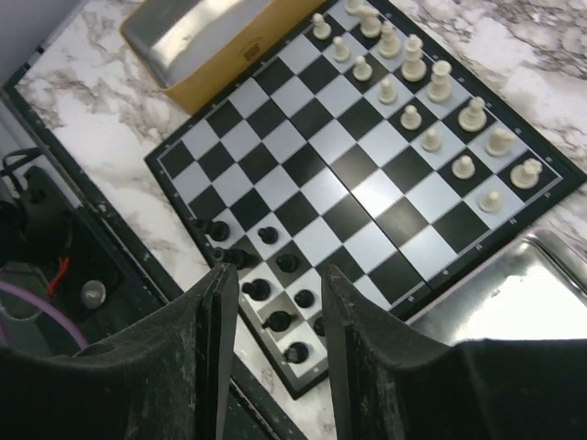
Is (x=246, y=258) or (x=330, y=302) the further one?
(x=246, y=258)

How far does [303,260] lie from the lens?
34.1 cm

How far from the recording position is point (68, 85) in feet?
1.62

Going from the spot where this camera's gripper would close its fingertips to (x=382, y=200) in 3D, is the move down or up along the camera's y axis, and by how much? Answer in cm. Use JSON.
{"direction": "up", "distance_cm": 3.6}

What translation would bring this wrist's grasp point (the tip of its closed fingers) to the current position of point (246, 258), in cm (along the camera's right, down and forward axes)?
(-3.6, 1.5, 20.4)

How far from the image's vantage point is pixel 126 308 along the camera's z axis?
15.76 inches

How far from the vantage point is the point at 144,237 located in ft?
1.35

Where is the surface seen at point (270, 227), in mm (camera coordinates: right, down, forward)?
(-21, 7, 350)

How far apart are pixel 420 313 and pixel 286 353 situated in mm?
111

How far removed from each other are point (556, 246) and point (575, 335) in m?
0.07

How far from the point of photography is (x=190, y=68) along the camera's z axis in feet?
1.44

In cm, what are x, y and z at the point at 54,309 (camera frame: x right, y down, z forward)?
(-24.4, 9.1, 40.1)

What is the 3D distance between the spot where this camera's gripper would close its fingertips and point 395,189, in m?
0.21

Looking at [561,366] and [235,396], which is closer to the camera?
[561,366]

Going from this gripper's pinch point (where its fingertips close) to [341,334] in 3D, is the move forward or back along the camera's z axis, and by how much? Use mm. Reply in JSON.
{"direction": "back", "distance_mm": 63}

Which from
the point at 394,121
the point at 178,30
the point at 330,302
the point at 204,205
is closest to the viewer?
the point at 330,302

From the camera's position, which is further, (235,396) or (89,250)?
(89,250)

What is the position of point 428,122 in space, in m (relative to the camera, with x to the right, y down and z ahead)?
(0.113, -0.082, 0.334)

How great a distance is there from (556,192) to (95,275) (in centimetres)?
42.7

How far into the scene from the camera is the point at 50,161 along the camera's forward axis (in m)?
0.47

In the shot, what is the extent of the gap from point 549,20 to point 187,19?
36.4cm

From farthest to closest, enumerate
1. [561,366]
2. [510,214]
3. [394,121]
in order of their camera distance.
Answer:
[394,121], [510,214], [561,366]

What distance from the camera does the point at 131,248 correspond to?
0.42m

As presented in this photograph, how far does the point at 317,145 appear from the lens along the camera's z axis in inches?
14.12

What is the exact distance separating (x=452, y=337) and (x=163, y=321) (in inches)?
10.72

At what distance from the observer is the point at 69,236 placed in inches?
16.70

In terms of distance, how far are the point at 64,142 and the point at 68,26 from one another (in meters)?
0.17
